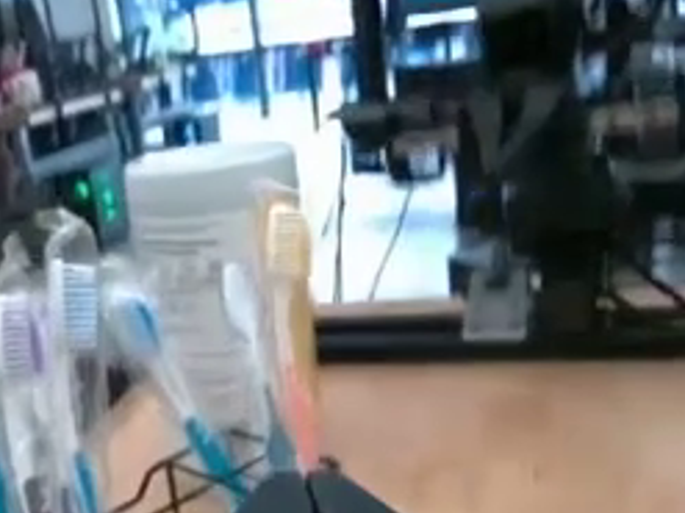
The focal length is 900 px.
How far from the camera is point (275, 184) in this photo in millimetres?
518

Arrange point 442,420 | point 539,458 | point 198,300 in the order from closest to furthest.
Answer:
point 198,300 < point 539,458 < point 442,420

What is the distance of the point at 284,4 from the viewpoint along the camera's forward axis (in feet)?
15.89

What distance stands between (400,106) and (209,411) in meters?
0.23

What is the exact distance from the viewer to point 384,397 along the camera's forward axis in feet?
2.24

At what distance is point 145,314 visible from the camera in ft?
1.19

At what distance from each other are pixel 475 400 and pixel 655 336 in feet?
0.51

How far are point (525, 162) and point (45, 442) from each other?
33.9 cm

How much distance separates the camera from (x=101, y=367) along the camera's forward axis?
299 millimetres

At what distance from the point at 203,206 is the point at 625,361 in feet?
1.23

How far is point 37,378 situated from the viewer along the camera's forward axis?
11.47 inches

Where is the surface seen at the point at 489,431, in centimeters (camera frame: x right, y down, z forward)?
(9.7, 11.9, 61.7)

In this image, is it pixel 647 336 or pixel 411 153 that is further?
pixel 647 336

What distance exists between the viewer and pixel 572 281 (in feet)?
2.40

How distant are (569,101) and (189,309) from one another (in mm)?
247

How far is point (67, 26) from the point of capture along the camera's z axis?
16.450 feet

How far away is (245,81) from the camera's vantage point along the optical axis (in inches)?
195.45

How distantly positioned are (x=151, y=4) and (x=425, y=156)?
4.63m

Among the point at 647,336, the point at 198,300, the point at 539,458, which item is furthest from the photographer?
the point at 647,336

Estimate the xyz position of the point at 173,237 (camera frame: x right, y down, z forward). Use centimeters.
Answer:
(-9.7, -1.1, 50.8)

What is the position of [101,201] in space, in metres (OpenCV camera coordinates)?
(-1.374, -0.314, 5.007)

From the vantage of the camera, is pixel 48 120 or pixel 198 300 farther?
pixel 48 120

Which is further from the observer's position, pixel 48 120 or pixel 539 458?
pixel 48 120
